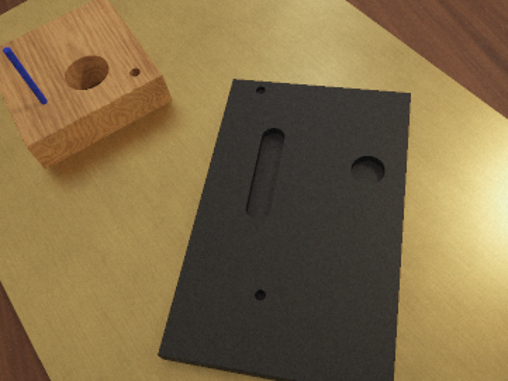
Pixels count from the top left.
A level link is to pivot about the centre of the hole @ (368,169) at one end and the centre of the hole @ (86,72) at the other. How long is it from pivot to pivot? 0.215 meters.
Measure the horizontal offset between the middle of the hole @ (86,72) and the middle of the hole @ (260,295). 0.209 meters.
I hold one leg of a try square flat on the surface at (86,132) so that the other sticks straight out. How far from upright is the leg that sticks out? 90°.
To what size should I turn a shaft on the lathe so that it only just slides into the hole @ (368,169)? 0.022 meters.
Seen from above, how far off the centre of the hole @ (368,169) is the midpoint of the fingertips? 0.164 meters.
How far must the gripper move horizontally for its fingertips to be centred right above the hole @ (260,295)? 0.092 meters.
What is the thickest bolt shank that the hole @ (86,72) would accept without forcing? 0.034 meters.
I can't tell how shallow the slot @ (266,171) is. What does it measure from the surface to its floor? 0.007 meters.
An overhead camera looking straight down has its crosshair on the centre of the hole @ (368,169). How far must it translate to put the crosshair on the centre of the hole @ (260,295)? 0.107 meters.
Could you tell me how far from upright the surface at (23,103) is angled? 90°.
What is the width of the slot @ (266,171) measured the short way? 0.016 meters.
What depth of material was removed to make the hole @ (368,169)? 0.007 meters.
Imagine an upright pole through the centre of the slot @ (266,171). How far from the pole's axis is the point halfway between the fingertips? 0.170 meters.
